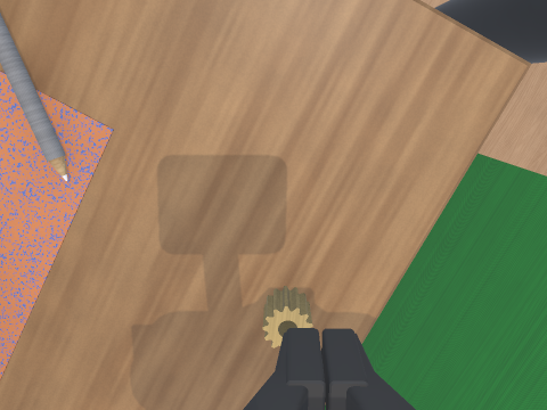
Operator: How far does the gear at (x=285, y=310) lie from the point of view of this shot? In centimetres, please. Digits only.
Robot: 20.2
Operator: How far does the pen at (x=21, y=83) lie from the point of view of this shot? In centimetres, please. Digits only.
Robot: 19.4
Operator: How far does the point at (x=425, y=264) lie from the point of view of this shot? In centimetres, please. Digits only.
Robot: 95.1
